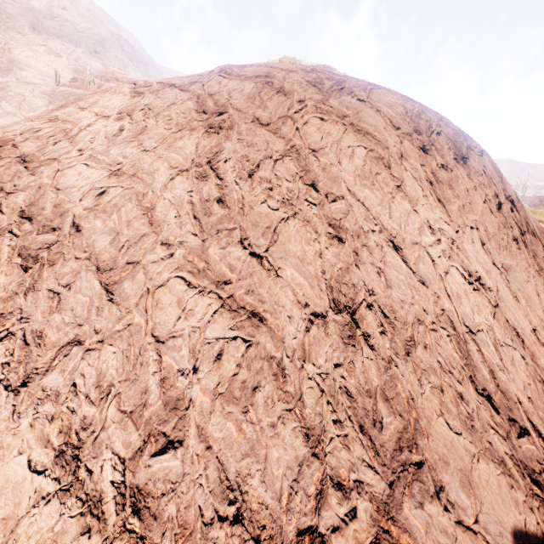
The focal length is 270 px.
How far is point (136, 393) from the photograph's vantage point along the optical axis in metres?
2.79

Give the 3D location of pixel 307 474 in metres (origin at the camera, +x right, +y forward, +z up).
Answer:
(0.34, 2.62, -1.96)

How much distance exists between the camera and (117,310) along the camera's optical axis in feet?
10.8

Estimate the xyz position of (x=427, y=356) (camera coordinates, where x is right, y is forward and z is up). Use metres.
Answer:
(2.03, 3.57, -1.11)

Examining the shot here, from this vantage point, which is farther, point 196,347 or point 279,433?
point 196,347

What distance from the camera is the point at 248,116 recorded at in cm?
588

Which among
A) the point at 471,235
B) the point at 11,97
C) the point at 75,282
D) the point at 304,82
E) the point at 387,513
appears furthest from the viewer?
the point at 11,97

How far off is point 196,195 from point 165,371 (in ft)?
9.31

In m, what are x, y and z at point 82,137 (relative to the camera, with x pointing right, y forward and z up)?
(-3.98, 5.70, 2.82)

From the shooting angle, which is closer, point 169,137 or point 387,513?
point 387,513

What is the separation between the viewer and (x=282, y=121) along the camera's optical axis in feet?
18.6

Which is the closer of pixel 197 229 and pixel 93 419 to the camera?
pixel 93 419

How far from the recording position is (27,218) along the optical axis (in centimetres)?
405

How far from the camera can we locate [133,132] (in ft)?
19.1

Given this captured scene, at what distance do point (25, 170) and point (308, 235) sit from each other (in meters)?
5.13

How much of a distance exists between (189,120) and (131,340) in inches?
198

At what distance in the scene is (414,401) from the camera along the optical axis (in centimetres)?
322

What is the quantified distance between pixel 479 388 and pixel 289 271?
292 cm

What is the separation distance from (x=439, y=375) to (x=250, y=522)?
2.72 m

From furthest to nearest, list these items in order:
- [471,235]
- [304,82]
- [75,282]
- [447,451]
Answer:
[304,82] > [471,235] > [75,282] > [447,451]

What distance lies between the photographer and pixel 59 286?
3.41 m

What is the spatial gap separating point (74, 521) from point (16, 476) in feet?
2.12

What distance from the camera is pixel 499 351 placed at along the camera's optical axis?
156 inches
